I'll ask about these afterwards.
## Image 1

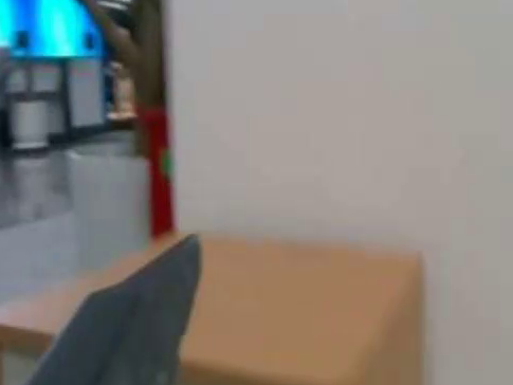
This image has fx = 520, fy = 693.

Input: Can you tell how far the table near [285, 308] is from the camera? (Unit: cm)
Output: 55.8 cm or so.
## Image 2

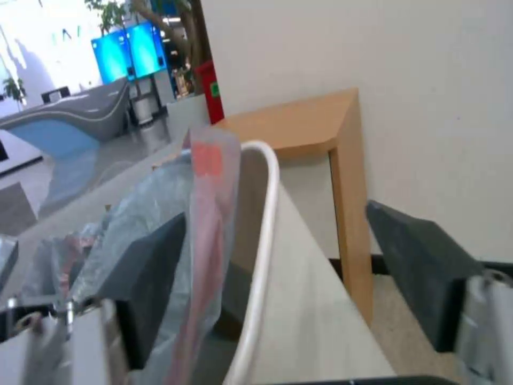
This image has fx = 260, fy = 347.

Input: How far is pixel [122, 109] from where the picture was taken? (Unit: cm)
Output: Depth: 526.9 cm.
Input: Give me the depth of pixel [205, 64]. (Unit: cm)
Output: Its depth is about 103.3 cm.
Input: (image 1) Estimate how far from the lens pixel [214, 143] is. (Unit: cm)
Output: That's 85.1 cm.
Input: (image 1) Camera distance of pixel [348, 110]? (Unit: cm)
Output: About 74.3 cm.
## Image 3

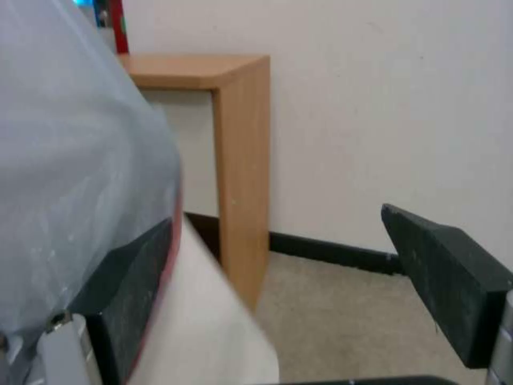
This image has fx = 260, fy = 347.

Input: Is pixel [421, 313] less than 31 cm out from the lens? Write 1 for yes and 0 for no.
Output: 0
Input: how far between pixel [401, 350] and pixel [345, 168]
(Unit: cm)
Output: roughly 36.5 cm
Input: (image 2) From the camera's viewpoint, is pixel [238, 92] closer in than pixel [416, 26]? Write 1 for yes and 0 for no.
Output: 0
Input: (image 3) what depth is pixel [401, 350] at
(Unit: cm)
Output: About 61.3 cm from the camera.
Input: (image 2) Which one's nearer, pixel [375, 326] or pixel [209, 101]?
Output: It looks like pixel [375, 326] is nearer.
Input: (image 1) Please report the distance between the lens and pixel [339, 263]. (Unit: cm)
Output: About 67.5 cm.
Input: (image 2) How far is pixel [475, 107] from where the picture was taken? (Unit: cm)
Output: The depth is 60.6 cm.
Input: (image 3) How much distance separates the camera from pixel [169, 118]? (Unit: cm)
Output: Roughly 39.7 cm from the viewpoint.
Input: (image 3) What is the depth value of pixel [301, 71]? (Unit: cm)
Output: 66.5 cm.
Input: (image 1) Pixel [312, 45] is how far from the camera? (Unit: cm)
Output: Pixel [312, 45] sits about 75.6 cm away.
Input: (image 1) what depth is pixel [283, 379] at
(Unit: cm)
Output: That's 42.6 cm.
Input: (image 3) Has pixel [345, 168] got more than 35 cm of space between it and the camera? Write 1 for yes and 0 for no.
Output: 1
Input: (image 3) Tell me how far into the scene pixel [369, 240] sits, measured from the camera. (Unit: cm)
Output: The camera is 78.5 cm from pixel [369, 240].
